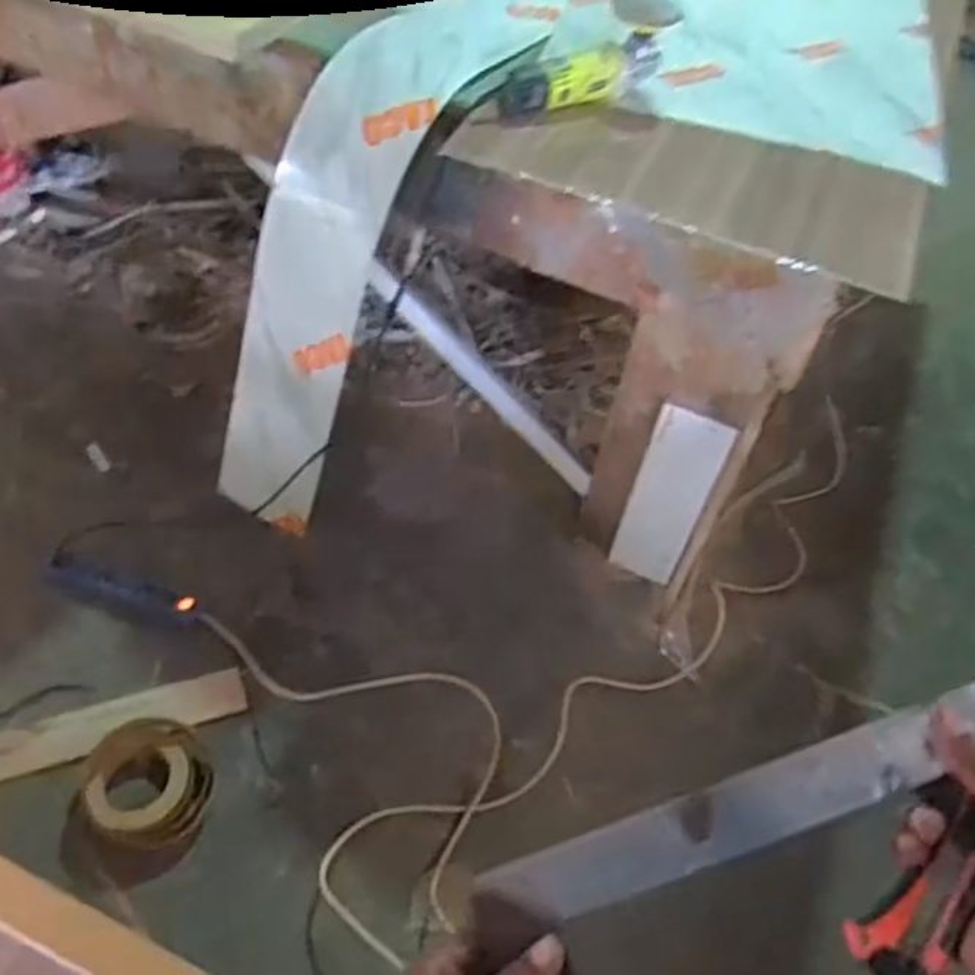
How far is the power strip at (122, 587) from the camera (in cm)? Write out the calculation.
Opposite edges: (47, 568), (195, 618)
True size parallel to the image plane ~ 27.9 cm
Apparent size = sqrt((195 - 47)**2 + (618 - 568)**2) = 156 px
Focal length ~ 880 px
Depth = focal length * true size / apparent size = 880 * 27.9 / 156 = 157.4 cm
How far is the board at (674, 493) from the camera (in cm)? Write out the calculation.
Opposite edges: (703, 414), (638, 577)
True size parallel to the image plane ~ 30.6 cm
Apparent size = sqrt((703 - 638)**2 + (577 - 414)**2) = 175 px
Depth = focal length * true size / apparent size = 880 * 30.6 / 175 = 153.9 cm
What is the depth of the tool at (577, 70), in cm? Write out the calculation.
Opposite edges: (496, 107), (660, 54)
True size parallel to the image plane ~ 24.4 cm
Apparent size = sqrt((660 - 496)**2 + (107 - 54)**2) = 172 px
Depth = focal length * true size / apparent size = 880 * 24.4 / 172 = 124.8 cm
